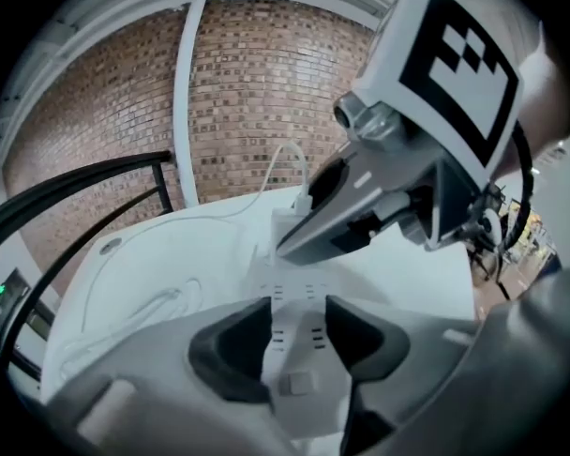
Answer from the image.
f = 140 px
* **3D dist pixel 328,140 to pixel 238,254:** 120 centimetres.
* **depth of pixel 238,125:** 85 centimetres.
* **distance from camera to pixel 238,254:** 21 centimetres.
